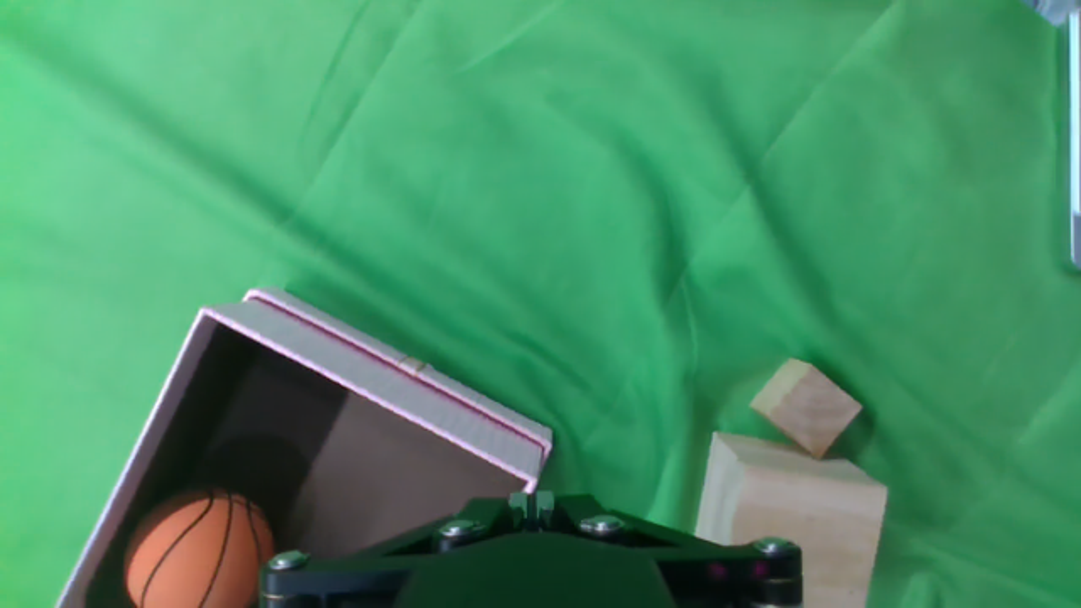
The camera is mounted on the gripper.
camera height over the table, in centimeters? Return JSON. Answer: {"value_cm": 36.9}
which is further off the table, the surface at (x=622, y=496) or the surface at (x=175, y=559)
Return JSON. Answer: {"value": "surface at (x=175, y=559)"}
